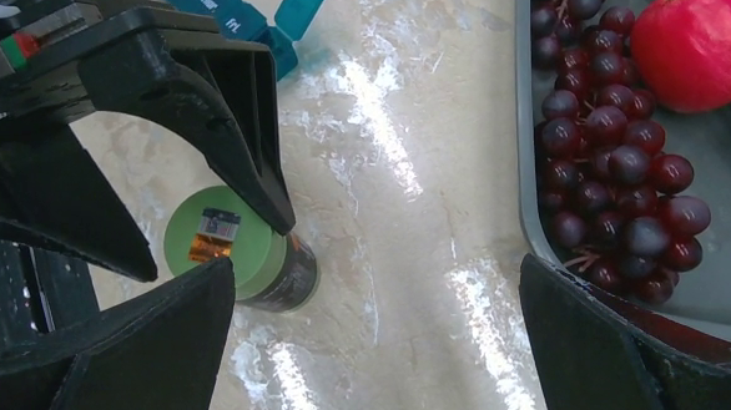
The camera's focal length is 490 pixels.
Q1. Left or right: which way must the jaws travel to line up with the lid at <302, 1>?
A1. left

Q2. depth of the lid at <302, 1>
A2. 33.1 cm

